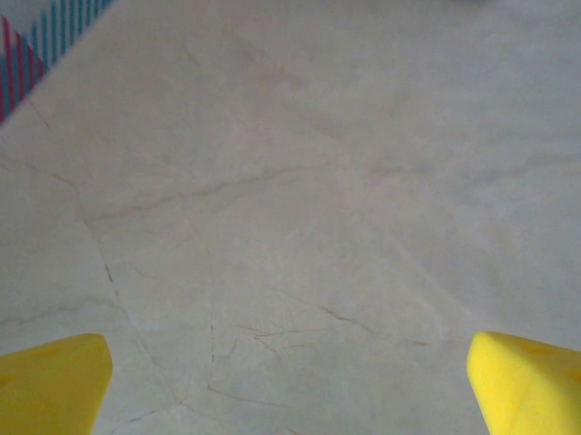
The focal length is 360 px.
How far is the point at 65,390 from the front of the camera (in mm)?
76

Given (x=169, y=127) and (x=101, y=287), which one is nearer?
(x=101, y=287)

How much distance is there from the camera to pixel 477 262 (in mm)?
173

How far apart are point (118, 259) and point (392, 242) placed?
0.14 metres

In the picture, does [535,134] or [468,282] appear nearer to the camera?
[468,282]

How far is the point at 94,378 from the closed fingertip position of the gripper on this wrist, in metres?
0.05

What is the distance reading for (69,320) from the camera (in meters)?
0.17

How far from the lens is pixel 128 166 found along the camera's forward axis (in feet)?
0.68

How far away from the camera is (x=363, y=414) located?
0.15 meters

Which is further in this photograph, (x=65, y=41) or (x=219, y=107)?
(x=65, y=41)

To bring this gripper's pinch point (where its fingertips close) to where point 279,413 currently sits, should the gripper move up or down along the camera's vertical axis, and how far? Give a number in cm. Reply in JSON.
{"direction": "down", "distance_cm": 4.9}

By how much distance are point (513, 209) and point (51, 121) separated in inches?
10.78

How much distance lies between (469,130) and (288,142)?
0.10 meters

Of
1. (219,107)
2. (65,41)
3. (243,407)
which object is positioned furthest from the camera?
(65,41)

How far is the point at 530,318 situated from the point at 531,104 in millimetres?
126

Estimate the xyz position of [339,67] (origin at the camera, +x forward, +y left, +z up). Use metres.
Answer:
(0.225, -0.035, 0.096)

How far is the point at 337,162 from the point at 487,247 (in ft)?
0.29

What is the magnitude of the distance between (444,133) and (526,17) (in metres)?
0.11

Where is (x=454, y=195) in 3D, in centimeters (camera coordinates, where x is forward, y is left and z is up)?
(18.7, -8.9, 1.2)

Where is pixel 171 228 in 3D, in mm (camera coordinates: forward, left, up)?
(189, 61, -5)

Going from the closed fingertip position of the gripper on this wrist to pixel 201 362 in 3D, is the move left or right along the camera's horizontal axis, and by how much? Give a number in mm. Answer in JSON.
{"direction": "left", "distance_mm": 39}

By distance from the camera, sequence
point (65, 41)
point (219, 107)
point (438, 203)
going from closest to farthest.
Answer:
point (438, 203)
point (219, 107)
point (65, 41)

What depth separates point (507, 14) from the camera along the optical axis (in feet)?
0.77

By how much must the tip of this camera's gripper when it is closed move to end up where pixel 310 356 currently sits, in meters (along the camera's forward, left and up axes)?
(0.068, -0.011, -0.027)

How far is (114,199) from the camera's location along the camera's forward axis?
19.8 centimetres

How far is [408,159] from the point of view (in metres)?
0.20

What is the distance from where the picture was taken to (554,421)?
65 millimetres
